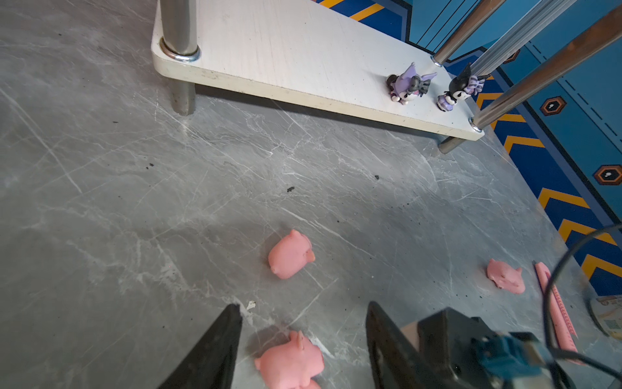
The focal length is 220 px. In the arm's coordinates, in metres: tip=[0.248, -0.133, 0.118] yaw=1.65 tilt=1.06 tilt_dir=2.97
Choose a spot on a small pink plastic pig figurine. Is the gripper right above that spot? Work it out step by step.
Small pink plastic pig figurine: at (288, 365)
Spot straight below the gripper: (246, 322)
Gap right in the image ≈ 0.026 m
Gap up in the image ≈ -0.025 m
Image right, in the arm's axes = (cos(yaw), sin(yaw)) = (cos(1.65), sin(1.65)) = (-0.079, 0.997)
Image up, in the arm's axes = (-sin(yaw), cos(yaw)) = (-0.997, -0.079)
Move = gap right * image right + gap up * image up = 0.026 * (-0.079, 0.997) + (-0.025) * (-0.997, -0.079) = (0.023, 0.028) m
Goal = tip + move = (0.248, -0.133) + (0.023, 0.028) = (0.271, -0.105) m
Length of the move = sqrt(0.023^2 + 0.028^2) = 0.036 m
Lined up (within 0.02 m)? 0.036 >= 0.02, so no
